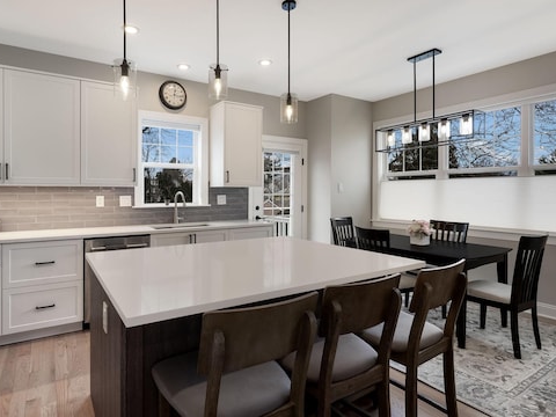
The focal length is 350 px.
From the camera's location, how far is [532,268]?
3.00m

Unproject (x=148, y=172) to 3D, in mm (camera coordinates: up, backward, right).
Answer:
(436, -4054, -1549)

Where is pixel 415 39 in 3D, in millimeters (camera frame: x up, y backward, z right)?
(1570, -3416, 1261)

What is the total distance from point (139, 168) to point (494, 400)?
3732 mm

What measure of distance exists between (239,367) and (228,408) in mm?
197

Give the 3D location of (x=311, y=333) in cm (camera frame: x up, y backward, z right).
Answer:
(-39, -111, 10)

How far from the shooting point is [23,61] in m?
3.20

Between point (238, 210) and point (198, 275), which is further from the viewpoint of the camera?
point (238, 210)

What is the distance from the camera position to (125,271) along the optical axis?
1640 millimetres

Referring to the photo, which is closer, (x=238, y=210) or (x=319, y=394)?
(x=319, y=394)

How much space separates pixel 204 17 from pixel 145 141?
5.64ft

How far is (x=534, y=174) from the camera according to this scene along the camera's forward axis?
403 centimetres

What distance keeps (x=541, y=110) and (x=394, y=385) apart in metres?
3.35

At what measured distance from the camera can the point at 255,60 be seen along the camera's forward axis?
12.3ft

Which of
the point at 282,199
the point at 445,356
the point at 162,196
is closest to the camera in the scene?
the point at 445,356

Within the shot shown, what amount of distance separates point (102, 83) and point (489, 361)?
4.18 metres

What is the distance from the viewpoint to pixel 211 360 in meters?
0.96

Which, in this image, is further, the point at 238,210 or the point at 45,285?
the point at 238,210

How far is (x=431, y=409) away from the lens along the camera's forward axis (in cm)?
220

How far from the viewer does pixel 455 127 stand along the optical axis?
4.37 m

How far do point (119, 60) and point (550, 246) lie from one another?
4310 mm

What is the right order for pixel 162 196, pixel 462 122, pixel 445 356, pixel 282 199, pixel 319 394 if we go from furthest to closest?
pixel 282 199
pixel 162 196
pixel 462 122
pixel 445 356
pixel 319 394

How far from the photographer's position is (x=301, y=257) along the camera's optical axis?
2097mm
